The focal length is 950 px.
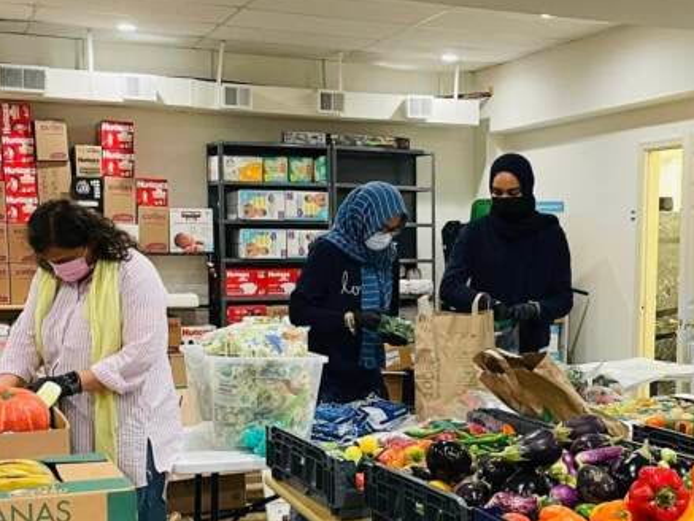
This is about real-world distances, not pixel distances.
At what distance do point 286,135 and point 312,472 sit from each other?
5.35 meters

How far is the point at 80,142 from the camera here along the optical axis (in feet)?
23.5

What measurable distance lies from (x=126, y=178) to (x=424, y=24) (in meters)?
2.43

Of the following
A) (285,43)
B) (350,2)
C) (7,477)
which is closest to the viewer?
(7,477)

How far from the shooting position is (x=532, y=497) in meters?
1.65

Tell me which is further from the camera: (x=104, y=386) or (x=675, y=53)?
(x=675, y=53)

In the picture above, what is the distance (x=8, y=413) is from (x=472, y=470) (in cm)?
95

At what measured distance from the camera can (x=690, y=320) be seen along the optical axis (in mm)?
5121

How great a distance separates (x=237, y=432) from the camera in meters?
2.74

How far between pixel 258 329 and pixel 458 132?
18.7 feet

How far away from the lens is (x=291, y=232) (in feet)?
23.8

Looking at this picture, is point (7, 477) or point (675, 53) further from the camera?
point (675, 53)

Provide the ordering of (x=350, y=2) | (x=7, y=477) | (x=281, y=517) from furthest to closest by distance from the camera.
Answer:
(x=350, y=2) → (x=281, y=517) → (x=7, y=477)

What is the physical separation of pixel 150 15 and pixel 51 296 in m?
3.76

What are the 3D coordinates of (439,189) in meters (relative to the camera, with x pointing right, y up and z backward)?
(0.80, 0.61, -8.20)

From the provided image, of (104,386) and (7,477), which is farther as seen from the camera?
(104,386)

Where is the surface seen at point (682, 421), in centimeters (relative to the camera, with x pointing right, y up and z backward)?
(92, -45, -253)

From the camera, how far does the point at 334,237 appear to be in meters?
3.63

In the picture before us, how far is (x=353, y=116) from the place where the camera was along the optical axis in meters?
7.46

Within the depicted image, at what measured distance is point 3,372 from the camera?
288cm

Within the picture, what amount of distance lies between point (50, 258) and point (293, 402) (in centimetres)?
82

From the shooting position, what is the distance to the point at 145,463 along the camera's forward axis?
9.32 feet

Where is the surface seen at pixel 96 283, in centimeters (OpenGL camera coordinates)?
(-72, -7, -282)
